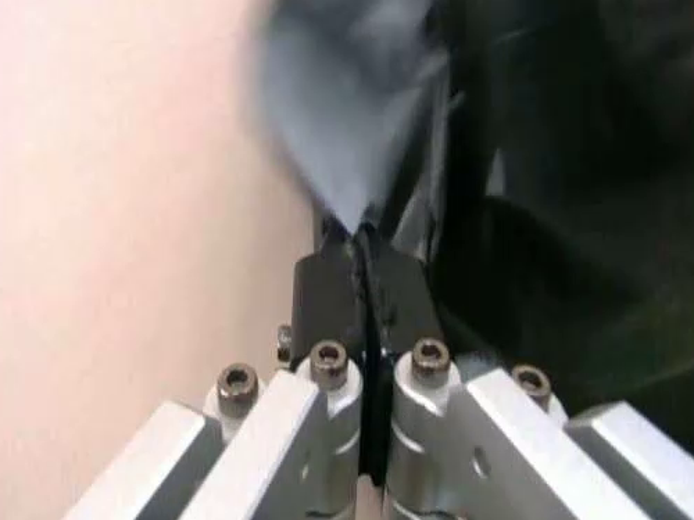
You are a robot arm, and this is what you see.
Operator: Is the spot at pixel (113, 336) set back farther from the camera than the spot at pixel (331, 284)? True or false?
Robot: True.
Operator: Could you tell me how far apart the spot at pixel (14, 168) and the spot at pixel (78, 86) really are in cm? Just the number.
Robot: 4.6
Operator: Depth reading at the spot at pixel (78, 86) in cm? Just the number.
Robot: 22.7
